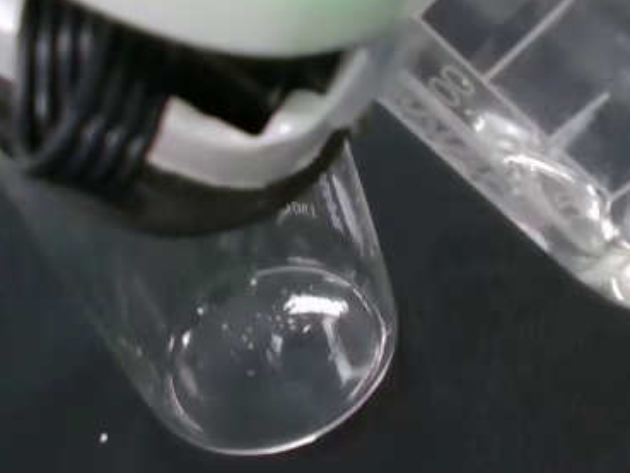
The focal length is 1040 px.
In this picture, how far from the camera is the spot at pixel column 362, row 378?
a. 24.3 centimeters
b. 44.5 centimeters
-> a
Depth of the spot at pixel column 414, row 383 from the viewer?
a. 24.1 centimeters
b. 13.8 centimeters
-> a
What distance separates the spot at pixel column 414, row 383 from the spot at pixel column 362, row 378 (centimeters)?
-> 1.2 centimeters.
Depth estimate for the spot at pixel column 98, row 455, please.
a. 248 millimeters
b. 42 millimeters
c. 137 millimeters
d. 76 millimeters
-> a
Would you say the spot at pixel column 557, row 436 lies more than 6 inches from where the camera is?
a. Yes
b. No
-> a
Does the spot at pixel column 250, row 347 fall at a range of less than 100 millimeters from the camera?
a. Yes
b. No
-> b
